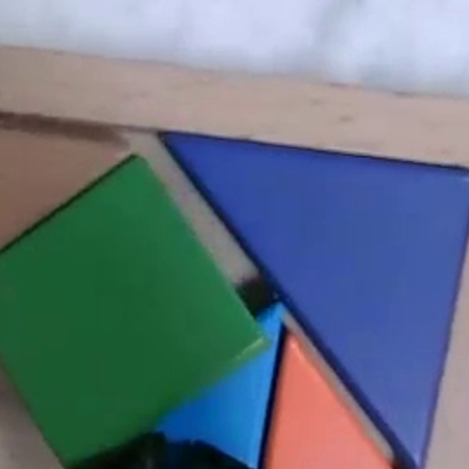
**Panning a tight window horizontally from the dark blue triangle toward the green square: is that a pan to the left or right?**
Left

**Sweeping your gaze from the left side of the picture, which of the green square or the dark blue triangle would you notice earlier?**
The green square

